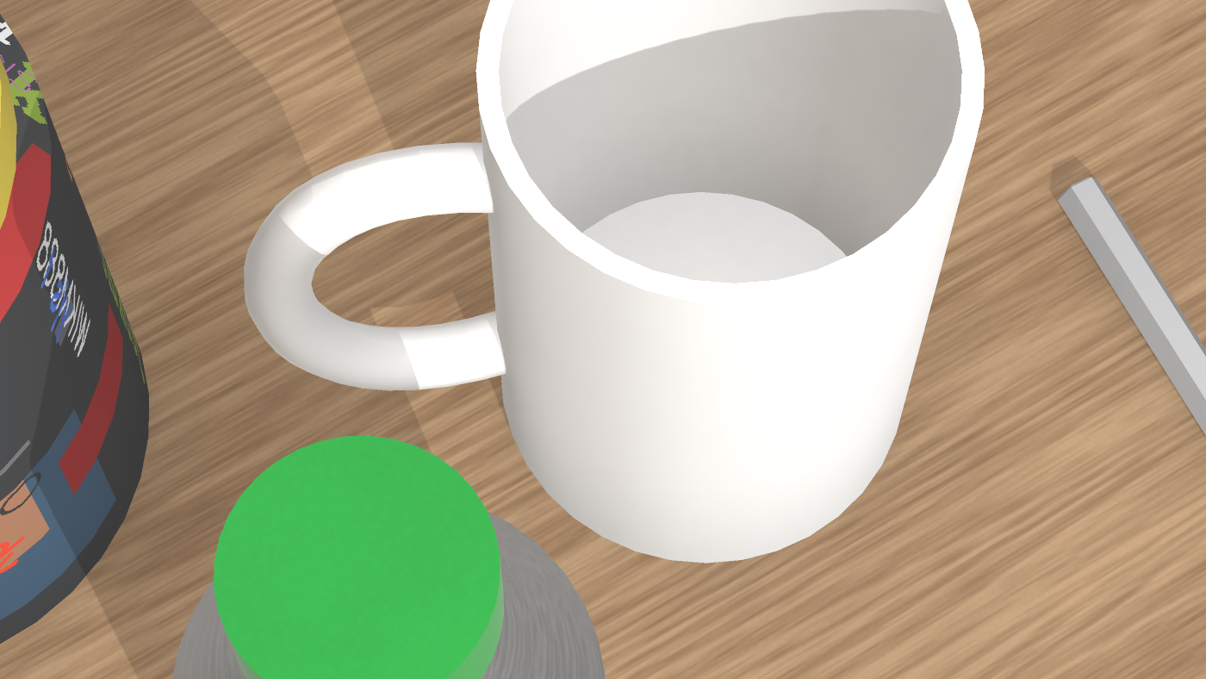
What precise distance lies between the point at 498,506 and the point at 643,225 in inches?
2.15

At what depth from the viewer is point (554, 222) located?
1.259 ft

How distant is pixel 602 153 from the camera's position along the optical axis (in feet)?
1.56

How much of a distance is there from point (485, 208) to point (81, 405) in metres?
0.07

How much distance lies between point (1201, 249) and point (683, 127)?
3.70 inches

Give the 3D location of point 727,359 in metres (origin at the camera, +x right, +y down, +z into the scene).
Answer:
(0.017, 0.003, 0.397)

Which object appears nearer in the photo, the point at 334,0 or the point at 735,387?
the point at 735,387

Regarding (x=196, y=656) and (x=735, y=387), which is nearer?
(x=196, y=656)

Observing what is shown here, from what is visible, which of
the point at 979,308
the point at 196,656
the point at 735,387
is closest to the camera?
the point at 196,656

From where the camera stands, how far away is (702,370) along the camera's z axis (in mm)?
402

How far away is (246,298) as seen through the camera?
42.9cm

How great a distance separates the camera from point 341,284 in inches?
19.61

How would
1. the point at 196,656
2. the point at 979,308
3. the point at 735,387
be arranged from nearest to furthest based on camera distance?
the point at 196,656 < the point at 735,387 < the point at 979,308

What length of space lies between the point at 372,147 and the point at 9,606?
0.342ft

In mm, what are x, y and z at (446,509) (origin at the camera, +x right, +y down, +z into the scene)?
(-16, 18, 310)

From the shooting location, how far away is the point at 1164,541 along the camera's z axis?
481 millimetres

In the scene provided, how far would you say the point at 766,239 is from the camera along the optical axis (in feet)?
1.63

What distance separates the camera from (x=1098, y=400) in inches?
19.32

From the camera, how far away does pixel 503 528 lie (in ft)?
1.17

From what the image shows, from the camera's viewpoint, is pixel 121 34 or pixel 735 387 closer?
pixel 735 387

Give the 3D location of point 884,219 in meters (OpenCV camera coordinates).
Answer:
(0.045, -0.019, 0.468)

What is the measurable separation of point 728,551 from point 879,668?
3.1 cm

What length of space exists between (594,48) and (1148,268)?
11.1 centimetres
